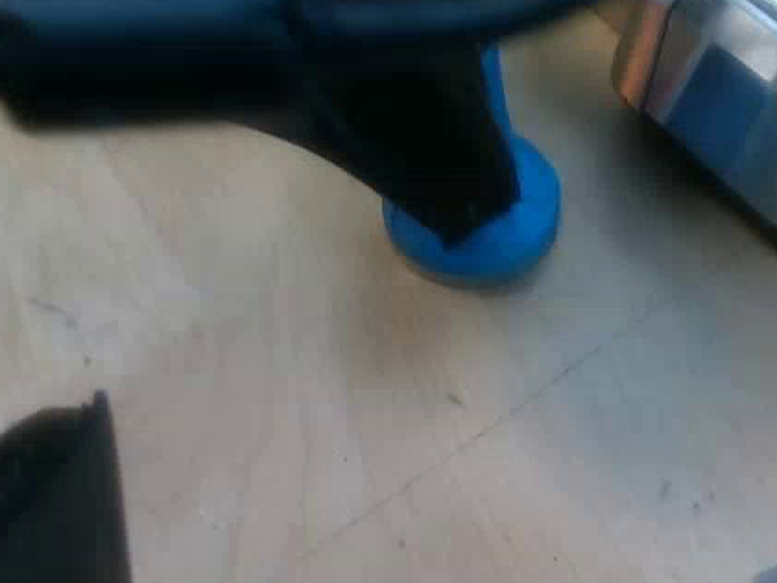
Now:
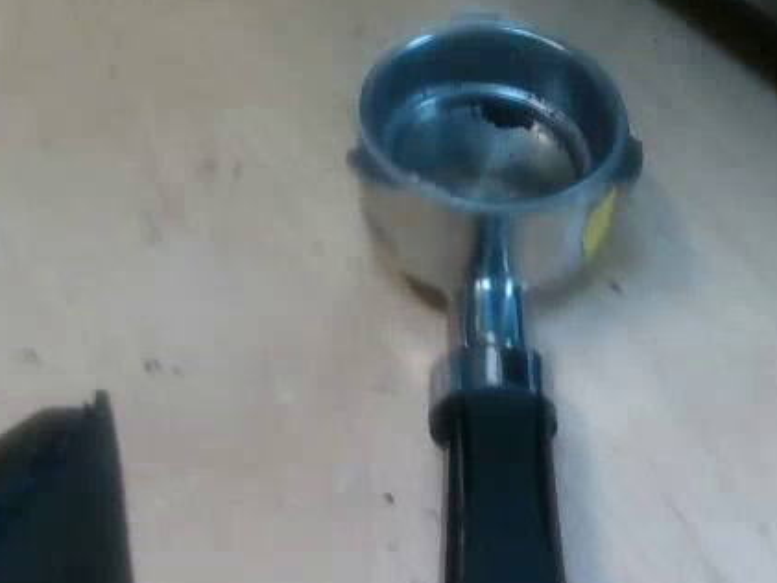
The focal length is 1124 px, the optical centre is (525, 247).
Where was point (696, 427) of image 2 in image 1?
out of view
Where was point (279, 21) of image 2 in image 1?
[581, 470]
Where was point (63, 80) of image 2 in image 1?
[353, 551]
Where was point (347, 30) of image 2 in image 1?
[658, 486]
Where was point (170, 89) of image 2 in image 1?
[466, 568]
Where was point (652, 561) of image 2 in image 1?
out of view
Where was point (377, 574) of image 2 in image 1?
out of view
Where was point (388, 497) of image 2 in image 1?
out of view
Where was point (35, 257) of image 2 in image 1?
out of view
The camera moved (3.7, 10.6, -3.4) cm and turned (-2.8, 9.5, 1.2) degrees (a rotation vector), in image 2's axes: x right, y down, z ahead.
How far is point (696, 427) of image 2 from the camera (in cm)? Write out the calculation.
In image 1: out of view, so can't triangulate
Depth ≈ 25.0 cm
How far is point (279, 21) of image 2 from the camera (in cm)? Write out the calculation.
In image 1: (581, 470)
Lens distortion: small
With the camera's turn undone = (581, 470) rotated by (2.8, -9.5, -1.2) degrees = (398, 415)
Shift in y = 415 − 21 = 394 px
Pixels from centre = 415 − 247 = 168 px
Depth = (focal length × move down − pixels from centre × move ahead) ÷ shift = (1124 × 10.6 − 168 × (-3.4)) ÷ 394 = (11914.4 − (-571.2)) ÷ 394 = 12485.6 ÷ 394 = 31.7 cm
